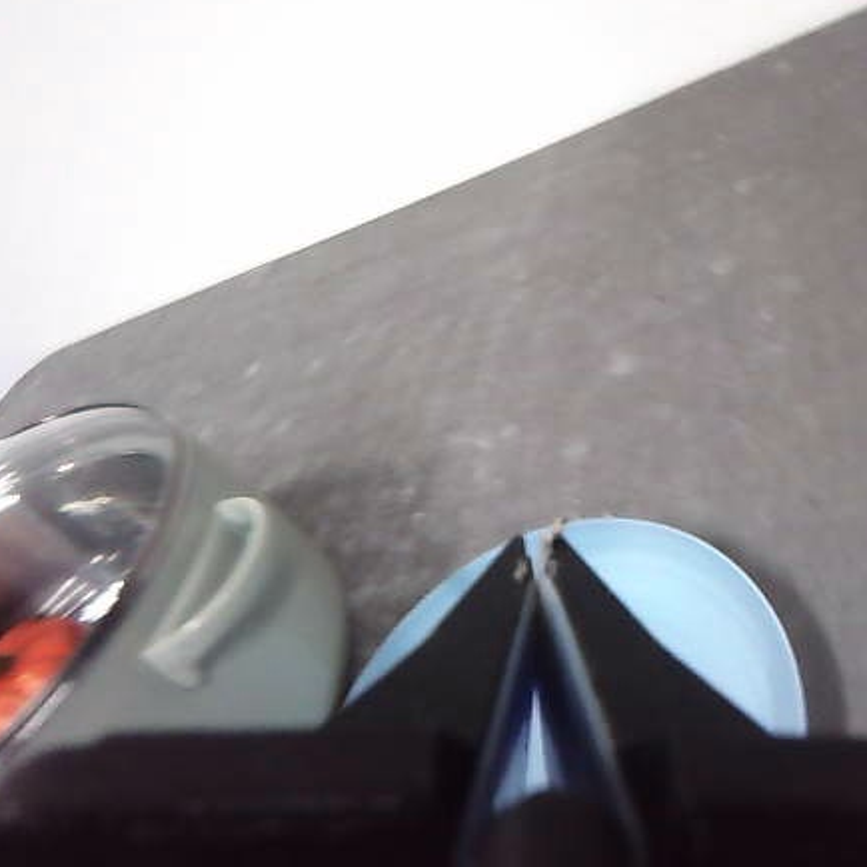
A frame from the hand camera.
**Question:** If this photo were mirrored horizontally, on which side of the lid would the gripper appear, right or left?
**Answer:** left

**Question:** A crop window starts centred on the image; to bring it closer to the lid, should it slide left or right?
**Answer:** left

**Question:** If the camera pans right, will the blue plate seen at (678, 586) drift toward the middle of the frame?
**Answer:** yes

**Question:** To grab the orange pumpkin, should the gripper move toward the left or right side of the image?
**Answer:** left

